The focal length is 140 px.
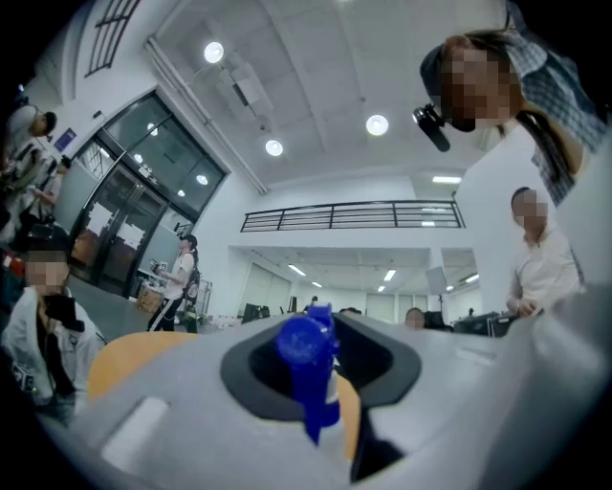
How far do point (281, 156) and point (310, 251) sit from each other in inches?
112.52

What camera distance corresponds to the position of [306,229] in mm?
3095

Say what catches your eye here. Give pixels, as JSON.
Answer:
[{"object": "table", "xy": [125, 357]}]

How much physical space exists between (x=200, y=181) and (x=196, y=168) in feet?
1.055

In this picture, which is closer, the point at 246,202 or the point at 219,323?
the point at 219,323

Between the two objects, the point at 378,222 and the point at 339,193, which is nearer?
the point at 378,222

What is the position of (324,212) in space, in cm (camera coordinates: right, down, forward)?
(35.9, -67.6, 314.9)

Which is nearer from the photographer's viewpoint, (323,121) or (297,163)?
(323,121)

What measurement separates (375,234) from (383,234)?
0.150 metres

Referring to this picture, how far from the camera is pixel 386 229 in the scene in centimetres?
237.5

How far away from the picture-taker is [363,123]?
2.728 metres

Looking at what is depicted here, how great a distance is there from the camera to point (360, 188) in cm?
314.5

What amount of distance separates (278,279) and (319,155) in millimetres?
4357

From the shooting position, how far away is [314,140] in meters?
3.272

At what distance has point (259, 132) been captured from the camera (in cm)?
306.9

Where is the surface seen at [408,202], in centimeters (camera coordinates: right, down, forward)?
(199.4, -81.5, 247.9)

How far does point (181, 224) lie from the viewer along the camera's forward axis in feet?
8.313

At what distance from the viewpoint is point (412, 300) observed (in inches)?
179.94
